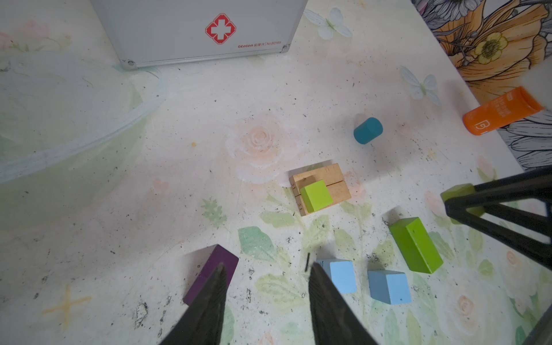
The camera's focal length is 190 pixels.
Operator: In the approach direction, what's the distance between the fingertips and the teal cylinder?
Robot: Roughly 22.4 centimetres.
Operator: What would it take, sideways and vertically, for the arm to point at the teal cylinder?
Robot: Right by 15.6 centimetres and up by 0.0 centimetres.
